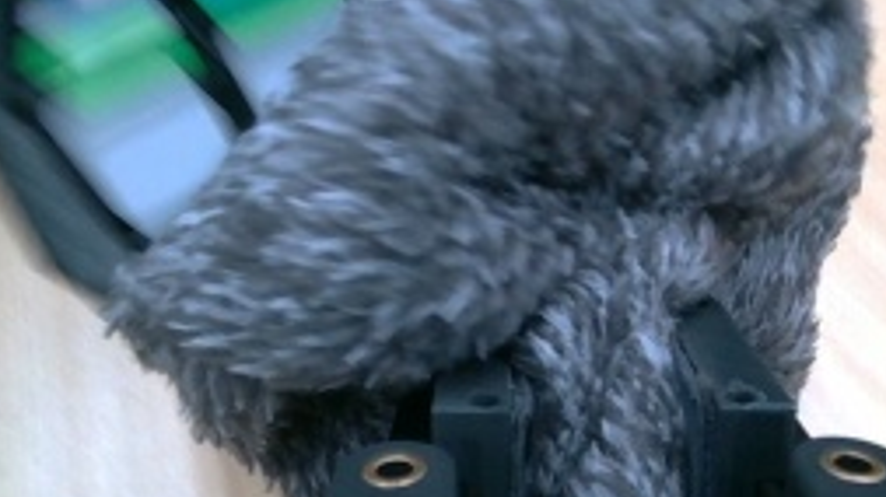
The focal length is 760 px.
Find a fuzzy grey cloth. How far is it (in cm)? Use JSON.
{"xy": [548, 218], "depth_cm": 8.5}
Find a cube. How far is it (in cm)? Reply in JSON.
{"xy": [152, 47], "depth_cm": 10.9}
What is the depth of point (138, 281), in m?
0.082
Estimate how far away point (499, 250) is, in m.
0.081
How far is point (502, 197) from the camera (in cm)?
8.4
